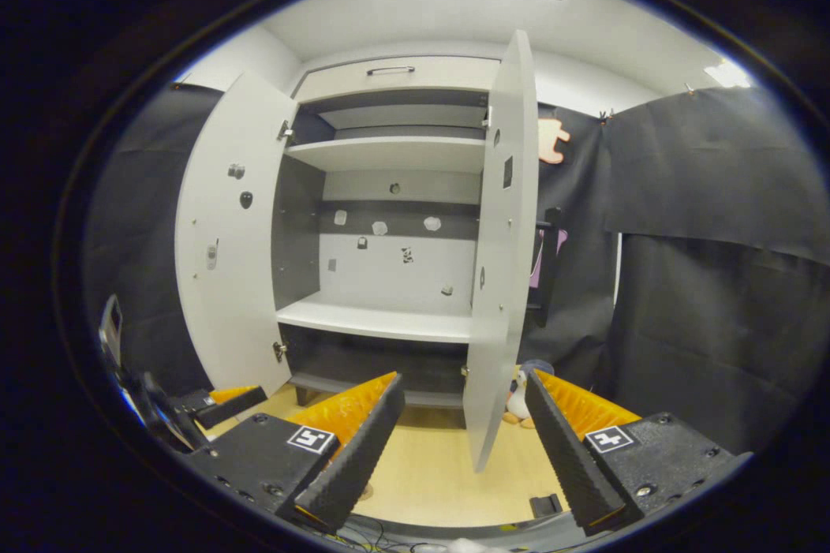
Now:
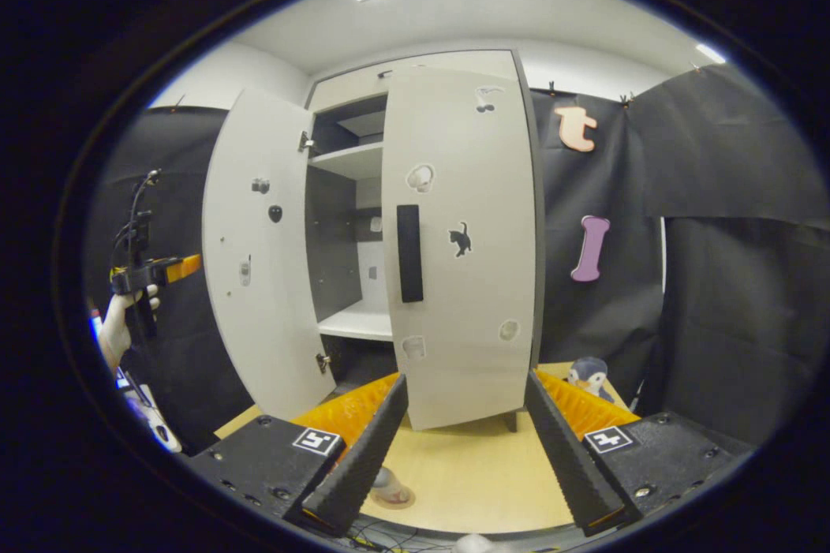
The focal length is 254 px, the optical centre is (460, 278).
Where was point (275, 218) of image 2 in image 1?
[245, 204]
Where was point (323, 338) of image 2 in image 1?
[280, 327]
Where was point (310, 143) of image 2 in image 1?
[289, 132]
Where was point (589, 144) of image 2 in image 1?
[558, 157]
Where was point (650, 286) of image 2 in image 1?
[602, 297]
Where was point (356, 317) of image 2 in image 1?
[315, 308]
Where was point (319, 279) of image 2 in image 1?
[280, 267]
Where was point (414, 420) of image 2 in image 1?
hidden
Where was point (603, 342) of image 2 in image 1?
[552, 347]
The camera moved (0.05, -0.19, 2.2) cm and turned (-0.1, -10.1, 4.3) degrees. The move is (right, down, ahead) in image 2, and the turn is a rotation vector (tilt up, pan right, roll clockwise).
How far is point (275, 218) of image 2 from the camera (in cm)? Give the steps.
In image 1: (245, 204)
Lens distortion: too large to triangulate
Estimated depth ≈ 36.7 cm
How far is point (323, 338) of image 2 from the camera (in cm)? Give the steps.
In image 1: (280, 327)
Lens distortion: too large to triangulate
Estimated depth ≈ 54.5 cm
